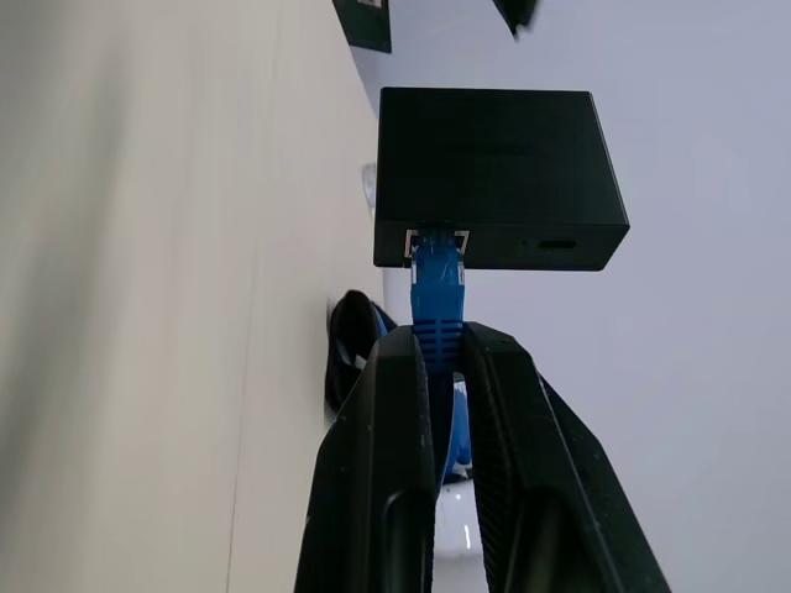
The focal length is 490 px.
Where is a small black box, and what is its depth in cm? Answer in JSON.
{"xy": [494, 174], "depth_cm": 10.9}
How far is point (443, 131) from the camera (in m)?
0.116
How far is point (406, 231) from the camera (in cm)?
10.8
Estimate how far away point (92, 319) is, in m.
0.196
